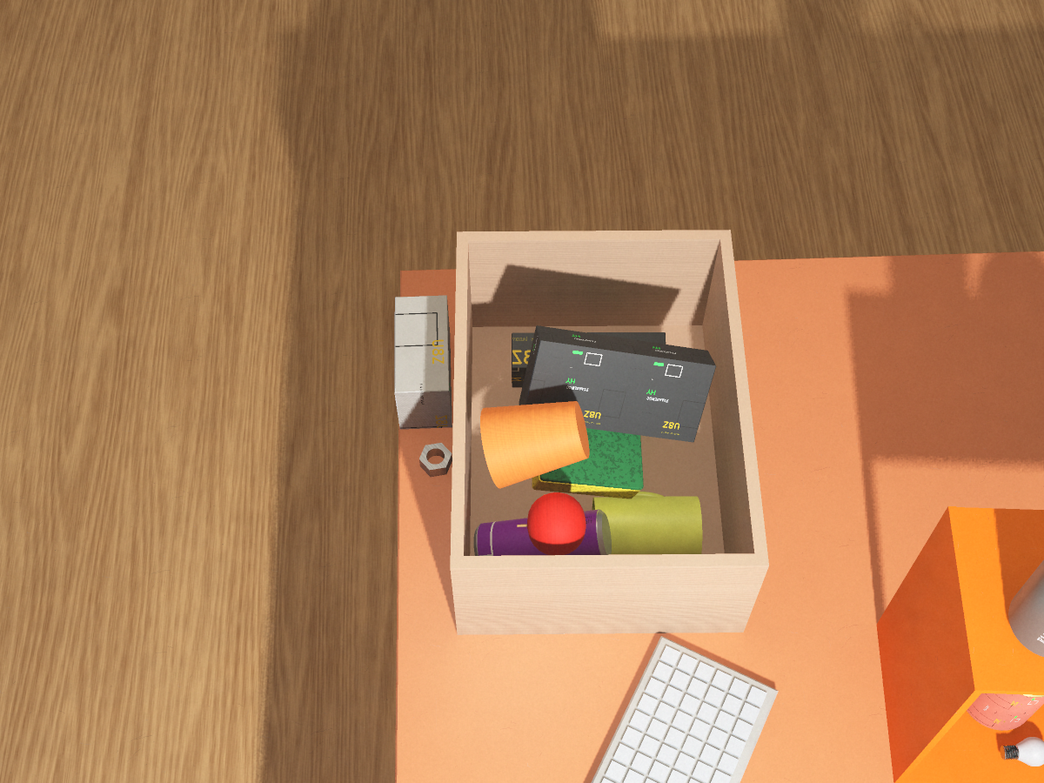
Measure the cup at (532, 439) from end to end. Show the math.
Real size: about 10.1 cm
Opposite edges: (484, 449), (585, 429)
Size in pixels = sqrt((585 - 484)^2 + (449 - 429)^2) = 103 px
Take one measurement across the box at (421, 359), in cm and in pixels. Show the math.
Real size: about 14.9 cm
Opposite edges: (420, 296), (423, 428)
Size in pixels = sqrt((423 - 420)^2 + (428 - 296)^2) = 132 px
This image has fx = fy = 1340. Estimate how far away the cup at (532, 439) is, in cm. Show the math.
Distance from the camera = focal length * real size / size in pixels = 1340 * 10.1 / 103 = 131.4 cm
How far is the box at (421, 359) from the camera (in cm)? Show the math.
Distance from the camera = focal length * real size / size in pixels = 1340 * 14.9 / 132 = 151.3 cm
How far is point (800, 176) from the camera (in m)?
2.630
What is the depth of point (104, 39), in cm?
282.1
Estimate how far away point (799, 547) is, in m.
1.460
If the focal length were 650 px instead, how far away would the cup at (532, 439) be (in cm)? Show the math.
Distance from the camera = focal length * real size / size in pixels = 650 * 10.1 / 103 = 63.7 cm
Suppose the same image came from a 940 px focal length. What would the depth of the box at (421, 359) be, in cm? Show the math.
Distance from the camera = focal length * real size / size in pixels = 940 * 14.9 / 132 = 106.1 cm
